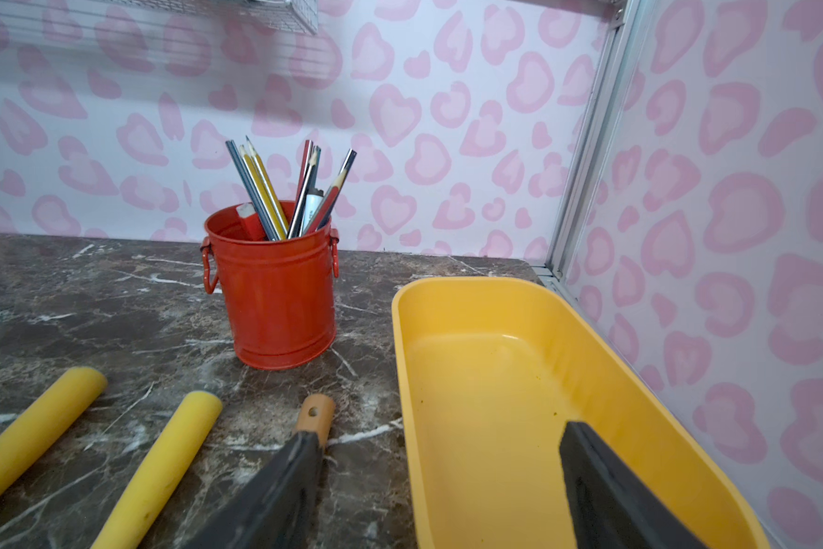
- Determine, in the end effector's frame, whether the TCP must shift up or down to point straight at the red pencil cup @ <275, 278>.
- It's down in the gripper's frame.
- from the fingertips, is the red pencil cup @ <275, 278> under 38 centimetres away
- Yep
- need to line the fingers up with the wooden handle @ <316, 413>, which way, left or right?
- Left, that's it.
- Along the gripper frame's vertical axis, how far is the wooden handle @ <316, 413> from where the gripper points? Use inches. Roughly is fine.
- It's 4 inches down in the gripper's frame.
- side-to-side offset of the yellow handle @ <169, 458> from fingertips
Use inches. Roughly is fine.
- Looks like 6 inches to the left.
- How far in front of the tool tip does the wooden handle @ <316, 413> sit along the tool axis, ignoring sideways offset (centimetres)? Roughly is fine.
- 9 centimetres or so.
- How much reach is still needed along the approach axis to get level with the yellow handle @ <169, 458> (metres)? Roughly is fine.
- Looks like 0.06 metres.
